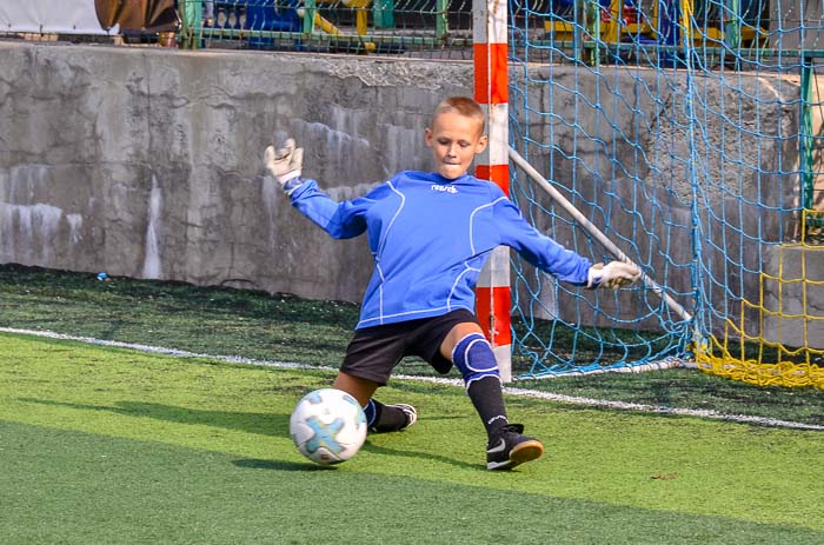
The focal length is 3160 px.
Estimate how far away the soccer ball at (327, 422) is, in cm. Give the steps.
Opposite edges: (288, 426), (367, 426)
Real span: about 26.2 cm
Span in pixels = 367 - 288 = 79 px
Depth = focal length * real span / span in pixels = 3160 * 26.2 / 79 = 1048.0 cm
